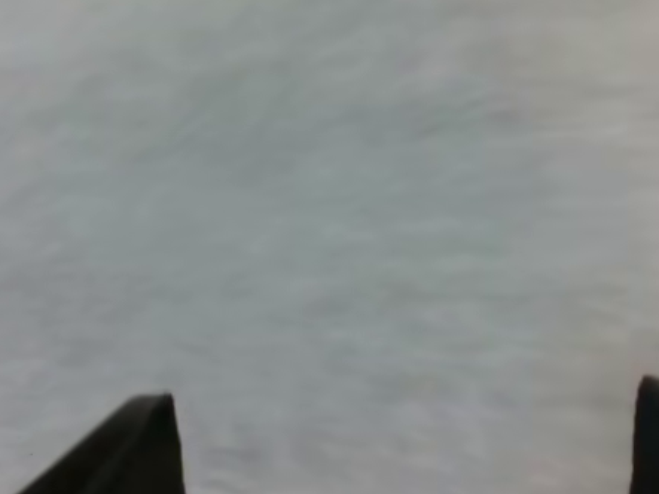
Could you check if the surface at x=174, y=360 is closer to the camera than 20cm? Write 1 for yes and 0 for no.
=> 0
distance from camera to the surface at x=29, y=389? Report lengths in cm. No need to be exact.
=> about 43cm
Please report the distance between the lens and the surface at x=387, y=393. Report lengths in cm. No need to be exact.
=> about 37cm
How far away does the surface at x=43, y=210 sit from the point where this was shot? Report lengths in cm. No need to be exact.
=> about 47cm
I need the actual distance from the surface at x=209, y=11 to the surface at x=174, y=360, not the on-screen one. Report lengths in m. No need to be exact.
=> about 0.19m
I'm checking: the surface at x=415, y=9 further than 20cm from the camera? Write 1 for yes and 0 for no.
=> 1
